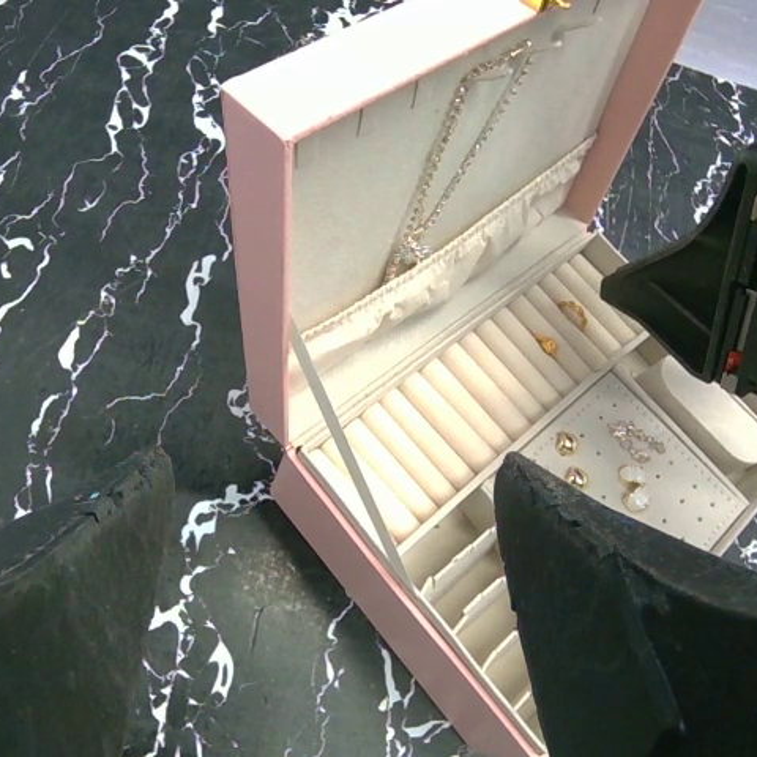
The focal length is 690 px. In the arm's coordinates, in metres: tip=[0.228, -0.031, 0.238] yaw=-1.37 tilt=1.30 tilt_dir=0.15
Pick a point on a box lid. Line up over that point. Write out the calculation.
Box lid: pixel (338, 111)
Spot straight below the gripper: (252, 593)
Gap right in the image ≈ -0.001 m
Gap up in the image ≈ 0.089 m
Image right, in the arm's axes = (cos(yaw), sin(yaw)) = (cos(-1.37), sin(-1.37)) = (0.199, -0.980)
Image up, in the arm's axes = (-sin(yaw), cos(yaw)) = (0.980, 0.199)
Move = gap right × image right + gap up × image up = -0.001 × (0.199, -0.980) + 0.089 × (0.980, 0.199) = (0.087, 0.019) m
Goal = tip + move = (0.228, -0.031) + (0.087, 0.019) = (0.315, -0.012) m
Distance to move = √(0.087² + 0.019²) = 0.089 m
Lined up already (within 0.02 m)? 0.089 ≥ 0.02, so no
